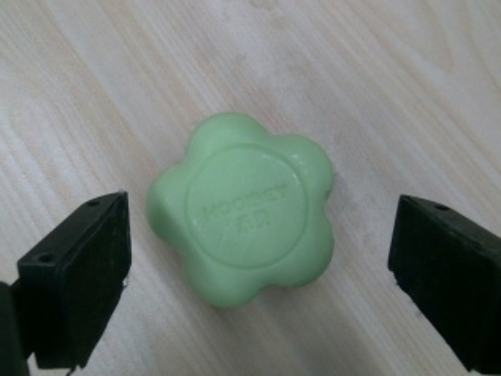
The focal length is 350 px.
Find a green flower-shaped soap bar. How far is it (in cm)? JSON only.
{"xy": [237, 200], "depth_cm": 10.8}
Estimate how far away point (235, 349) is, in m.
0.139
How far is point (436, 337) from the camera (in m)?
0.143
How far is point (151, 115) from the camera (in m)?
0.146
